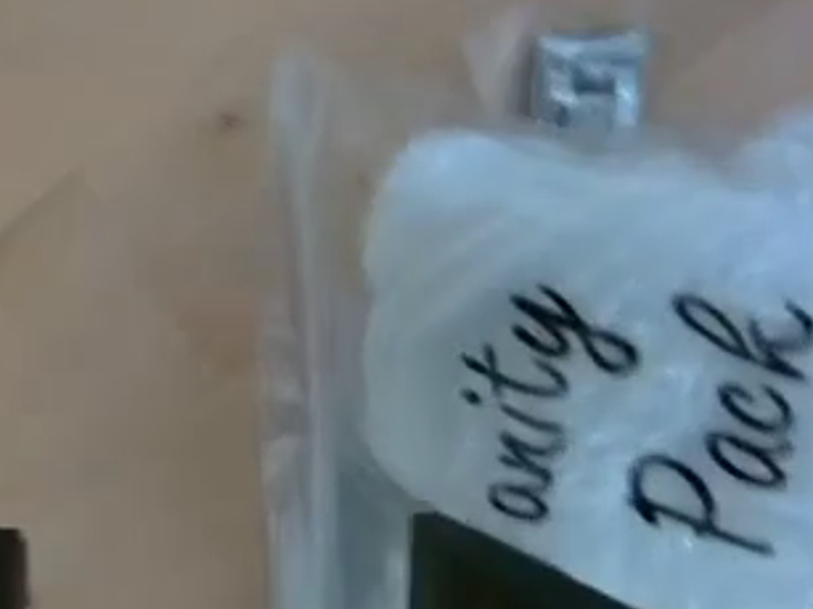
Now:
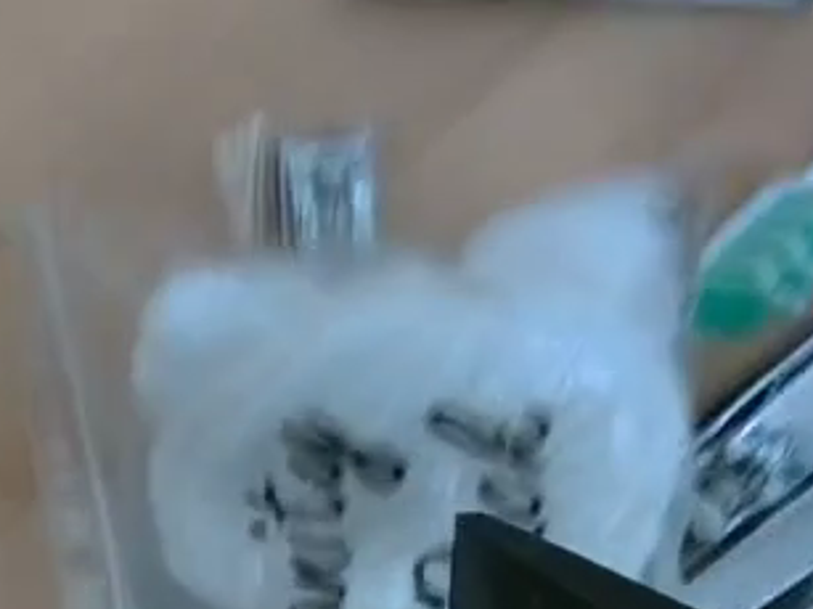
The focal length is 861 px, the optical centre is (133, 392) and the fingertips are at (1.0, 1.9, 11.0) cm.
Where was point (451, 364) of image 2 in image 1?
[702, 247]
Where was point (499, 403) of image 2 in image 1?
[757, 293]
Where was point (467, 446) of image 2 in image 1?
[716, 334]
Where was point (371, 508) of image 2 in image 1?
[597, 388]
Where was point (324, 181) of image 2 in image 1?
[585, 78]
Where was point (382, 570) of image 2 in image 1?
[597, 462]
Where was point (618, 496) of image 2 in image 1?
out of view
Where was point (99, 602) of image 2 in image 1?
[293, 466]
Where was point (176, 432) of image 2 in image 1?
[396, 290]
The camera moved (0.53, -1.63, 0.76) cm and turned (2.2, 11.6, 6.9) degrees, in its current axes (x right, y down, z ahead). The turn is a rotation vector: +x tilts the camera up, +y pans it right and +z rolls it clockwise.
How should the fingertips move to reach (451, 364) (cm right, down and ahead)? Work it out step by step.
Match in image 1: (702, 247)
Lens distortion: small
Without the rotation = (702, 247) rotated by (-2.2, -11.6, -6.9) degrees = (459, 243)
Shift in y = 243 − 364 = -121 px
Pixels from centre = 243 − 392 = -149 px
Depth = (focal length × move down − pixels from centre × move ahead) / shift = (861 × (-1.63) − (-149) × 0.76) / (-121) = (-1403.43 − (-113.24)) / (-121) = -1290.19 / (-121) = 10.7 cm
Right of the camera = (x − centre x) × depth / focal length = (451 − 133) × 10.7 / 861 = 4.0 cm
Down from the camera = (y − centre y) × depth / focal length = (364 − 392) × 10.7 / 861 = -0.3 cm
From the fingertips = (right, down, depth) − fingertips = (4.0, -0.3, 10.7) − (1.0, 1.9, 11.0) = (3.0, -2.2, -0.3) cm
Between the fingers? no
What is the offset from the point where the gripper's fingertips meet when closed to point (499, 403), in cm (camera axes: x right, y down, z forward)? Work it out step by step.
Match in image 1: (757, 293)
Lens distortion: small
Without the rotation = (757, 293) rotated by (-2.2, -11.6, -6.9) degrees = (509, 279)
Shift in y = 279 − 403 = -124 px
Pixels from centre = 279 − 392 = -113 px
Depth = (focal length × move down − pixels from centre × move ahead) / shift = (861 × (-1.63) − (-113) × 0.76) / (-124) = (-1403.43 − (-85.88)) / (-124) = -1317.55 / (-124) = 10.6 cm
Right of the camera = (x − centre x) × depth / focal length = (499 − 133) × 10.6 / 861 = 4.5 cm
Down from the camera = (y − centre y) × depth / focal length = (403 − 392) × 10.6 / 861 = 0.1 cm
From the fingertips = (right, down, depth) − fingertips = (4.5, 0.1, 10.6) − (1.0, 1.9, 11.0) = (3.5, -1.8, -0.4) cm
Between the fingers? maybe
